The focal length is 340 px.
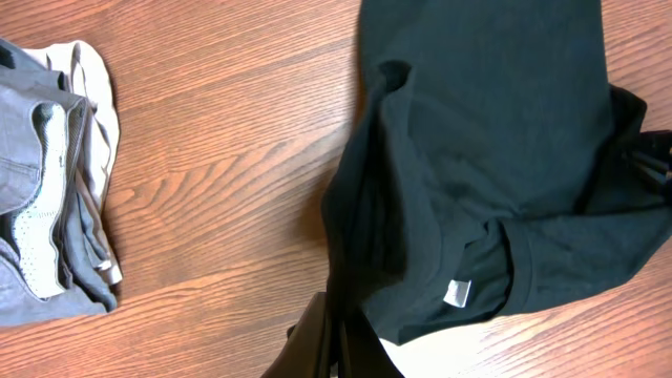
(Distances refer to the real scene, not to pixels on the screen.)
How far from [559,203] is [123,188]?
503 millimetres

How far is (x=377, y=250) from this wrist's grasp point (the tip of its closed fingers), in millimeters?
296

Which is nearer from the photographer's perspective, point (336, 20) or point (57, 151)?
point (57, 151)

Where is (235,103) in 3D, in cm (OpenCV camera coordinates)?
(-11.8, -10.0, 39.5)

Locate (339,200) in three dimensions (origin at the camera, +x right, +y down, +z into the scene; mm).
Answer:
(3, 12, 383)

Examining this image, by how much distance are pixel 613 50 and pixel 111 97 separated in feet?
1.892

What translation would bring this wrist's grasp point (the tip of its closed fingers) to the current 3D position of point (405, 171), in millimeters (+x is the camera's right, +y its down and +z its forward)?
(75, -53, 275)

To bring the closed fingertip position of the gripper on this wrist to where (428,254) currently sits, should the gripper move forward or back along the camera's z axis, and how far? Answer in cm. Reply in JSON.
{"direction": "forward", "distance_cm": 26.1}

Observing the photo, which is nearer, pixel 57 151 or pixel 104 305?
pixel 57 151

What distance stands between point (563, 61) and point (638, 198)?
6.62 inches

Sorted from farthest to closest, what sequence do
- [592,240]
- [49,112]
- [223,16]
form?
[223,16], [592,240], [49,112]

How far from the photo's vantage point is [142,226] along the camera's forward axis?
39.7cm

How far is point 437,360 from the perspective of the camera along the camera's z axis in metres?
0.397

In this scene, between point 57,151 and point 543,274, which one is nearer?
point 57,151

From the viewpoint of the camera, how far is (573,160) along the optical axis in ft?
1.258

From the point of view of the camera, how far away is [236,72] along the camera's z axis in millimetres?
394

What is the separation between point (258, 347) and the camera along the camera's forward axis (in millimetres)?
398

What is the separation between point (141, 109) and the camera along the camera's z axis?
0.396m

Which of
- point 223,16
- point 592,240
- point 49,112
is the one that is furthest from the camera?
point 223,16

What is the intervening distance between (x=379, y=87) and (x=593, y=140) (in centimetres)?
25.1

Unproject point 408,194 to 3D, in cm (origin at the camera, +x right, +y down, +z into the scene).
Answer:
(7.7, 0.5, 36.7)

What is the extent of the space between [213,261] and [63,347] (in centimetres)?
20.7

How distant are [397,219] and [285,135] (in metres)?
0.159

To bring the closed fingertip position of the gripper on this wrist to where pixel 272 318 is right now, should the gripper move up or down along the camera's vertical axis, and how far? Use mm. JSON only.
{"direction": "down", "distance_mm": 117}

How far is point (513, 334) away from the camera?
1.297 ft

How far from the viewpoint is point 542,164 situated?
1.262 feet

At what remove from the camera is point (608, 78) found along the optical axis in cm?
39.0
